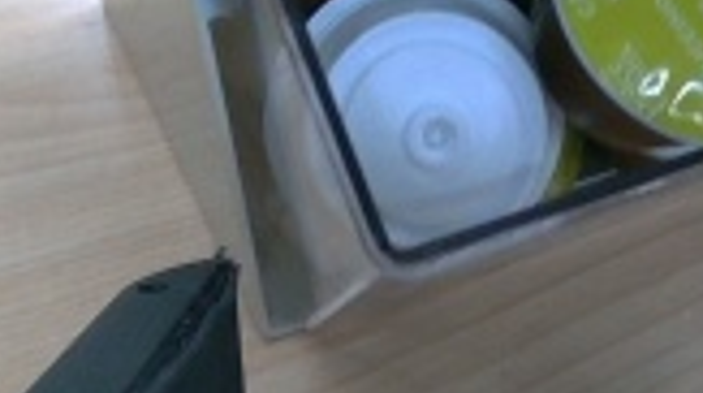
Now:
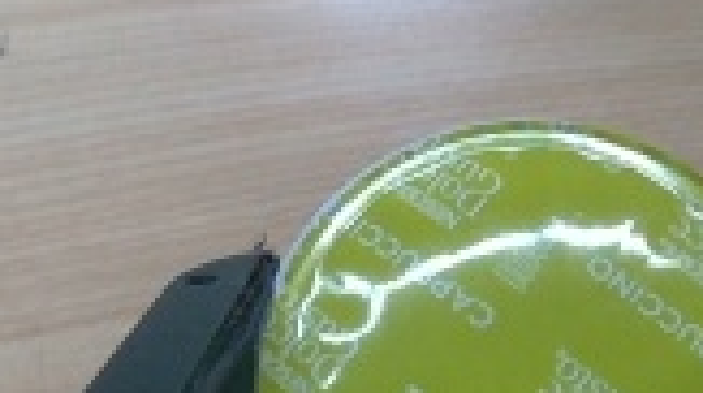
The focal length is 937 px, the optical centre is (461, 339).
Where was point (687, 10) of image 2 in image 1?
[144, 177]
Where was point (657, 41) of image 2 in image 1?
[112, 213]
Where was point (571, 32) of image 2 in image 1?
[28, 220]
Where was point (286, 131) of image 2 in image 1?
out of view
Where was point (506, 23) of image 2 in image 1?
out of view
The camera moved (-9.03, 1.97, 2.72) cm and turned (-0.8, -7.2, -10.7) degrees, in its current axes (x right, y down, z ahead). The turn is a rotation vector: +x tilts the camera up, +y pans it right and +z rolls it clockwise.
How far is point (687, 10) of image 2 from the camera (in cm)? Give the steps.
Match in image 1: (144, 177)
Lens distortion: small
With the camera's turn undone = (144, 177) rotated by (0.8, 7.2, 10.7) degrees = (304, 125)
Disparity in x = 304 - 687 = -383 px
Pixels from centre = 304 - 461 = -157 px
Depth = (focal length * move right - pixels from centre * move ahead) / disparity = (937 * (-9.03) - (-157) * 2.72) / (-383) = (-8461.11 - (-427.04)) / (-383) = -8034.07 / (-383) = 21.0 cm
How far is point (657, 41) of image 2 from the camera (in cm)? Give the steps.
Match in image 1: (112, 213)
Lens distortion: small
With the camera's turn undone = (112, 213) rotated by (0.8, 7.2, 10.7) degrees = (269, 155)
Disparity in x = 269 - 657 = -388 px
Pixels from centre = 269 - 461 = -192 px
Depth = (focal length * move right - pixels from centre * move ahead) / disparity = (937 * (-9.03) - (-192) * 2.72) / (-388) = (-8461.11 - (-522.24)) / (-388) = -7938.87 / (-388) = 20.5 cm
